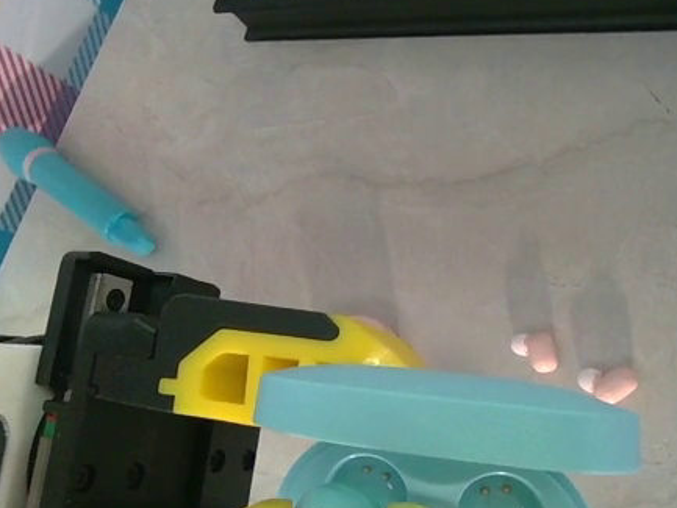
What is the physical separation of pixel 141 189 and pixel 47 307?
14.4 centimetres

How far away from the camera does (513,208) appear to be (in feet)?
1.20

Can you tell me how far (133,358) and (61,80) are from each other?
63.4 cm

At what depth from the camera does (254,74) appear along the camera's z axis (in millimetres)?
508

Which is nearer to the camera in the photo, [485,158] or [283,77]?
[485,158]

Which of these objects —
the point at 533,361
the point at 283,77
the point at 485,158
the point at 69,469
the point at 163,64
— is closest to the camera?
the point at 69,469

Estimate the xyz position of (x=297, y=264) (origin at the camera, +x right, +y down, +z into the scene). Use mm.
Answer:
(-29, 8, 432)

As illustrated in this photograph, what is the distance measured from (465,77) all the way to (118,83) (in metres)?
0.35

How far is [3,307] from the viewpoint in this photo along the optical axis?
59.4cm

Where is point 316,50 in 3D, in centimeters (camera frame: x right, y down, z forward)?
(-1.7, -15.4, 48.2)

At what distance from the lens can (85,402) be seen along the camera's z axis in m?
0.14

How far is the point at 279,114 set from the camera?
0.48 m

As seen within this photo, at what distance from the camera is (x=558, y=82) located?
377 mm

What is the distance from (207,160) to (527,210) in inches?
10.50

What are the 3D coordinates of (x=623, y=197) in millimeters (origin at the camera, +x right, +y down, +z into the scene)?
(155, -30, 338)

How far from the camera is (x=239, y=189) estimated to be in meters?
0.48

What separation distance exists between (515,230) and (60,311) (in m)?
0.28

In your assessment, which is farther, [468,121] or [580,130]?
[468,121]

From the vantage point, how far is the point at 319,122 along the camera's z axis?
460 millimetres

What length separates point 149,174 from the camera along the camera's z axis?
540mm

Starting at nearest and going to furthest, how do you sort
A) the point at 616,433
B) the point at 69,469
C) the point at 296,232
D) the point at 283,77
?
the point at 616,433, the point at 69,469, the point at 296,232, the point at 283,77

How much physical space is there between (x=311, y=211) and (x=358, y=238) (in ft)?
0.15

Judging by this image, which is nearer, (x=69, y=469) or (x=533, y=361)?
(x=69, y=469)
